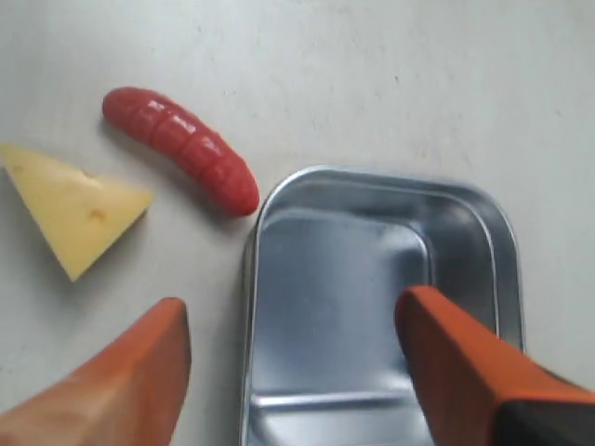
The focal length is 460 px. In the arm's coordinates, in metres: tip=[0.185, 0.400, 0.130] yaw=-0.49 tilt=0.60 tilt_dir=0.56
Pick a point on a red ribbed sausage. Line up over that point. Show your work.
Red ribbed sausage: pixel (181, 149)
Where the gripper would land: (212, 300)
Error right in the picture ≈ -0.023 m
Error up in the picture ≈ 0.077 m
Picture right, in the arm's axes = (cos(yaw), sin(yaw)) = (cos(-0.49), sin(-0.49)) = (0.882, -0.471)
Picture up, in the arm's axes = (-sin(yaw), cos(yaw)) = (0.471, 0.882)
Move = error right × picture right + error up × picture up = -0.023 × (0.882, -0.471) + 0.077 × (0.471, 0.882) = (0.016, 0.079) m
New position = tip + move = (0.185, 0.400) + (0.016, 0.079) = (0.201, 0.479) m
Distance to move = √(0.016² + 0.079²) = 0.081 m
Lined up before the move (within 0.02 m)? 0.081 ≥ 0.02, so no
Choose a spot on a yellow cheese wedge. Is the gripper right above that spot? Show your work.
Yellow cheese wedge: pixel (69, 203)
Where the gripper would land: (212, 300)
Error right in the picture ≈ -0.070 m
Error up in the picture ≈ 0.044 m
Picture right, in the arm's axes = (cos(yaw), sin(yaw)) = (cos(-0.49), sin(-0.49)) = (0.882, -0.471)
Picture up, in the arm's axes = (-sin(yaw), cos(yaw)) = (0.471, 0.882)
Move = error right × picture right + error up × picture up = -0.070 × (0.882, -0.471) + 0.044 × (0.471, 0.882) = (-0.041, 0.072) m
New position = tip + move = (0.185, 0.400) + (-0.041, 0.072) = (0.144, 0.472) m
Distance to move = √((-0.041)² + 0.072²) = 0.083 m
Lined up (within 0.02 m)? 0.083 ≥ 0.02, so no
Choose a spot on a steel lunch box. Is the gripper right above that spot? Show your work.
Steel lunch box: pixel (347, 270)
Where the gripper would land: (212, 300)
Error right in the picture ≈ 0.080 m
Error up in the picture ≈ 0.018 m
Picture right, in the arm's axes = (cos(yaw), sin(yaw)) = (cos(-0.49), sin(-0.49)) = (0.882, -0.471)
Picture up, in the arm's axes = (-sin(yaw), cos(yaw)) = (0.471, 0.882)
Move = error right × picture right + error up × picture up = 0.080 × (0.882, -0.471) + 0.018 × (0.471, 0.882) = (0.079, -0.022) m
New position = tip + move = (0.185, 0.400) + (0.079, -0.022) = (0.264, 0.378) m
Distance to move = √(0.079² + (-0.022)²) = 0.082 m
Lined up (within 0.02 m)? 0.082 ≥ 0.02, so no
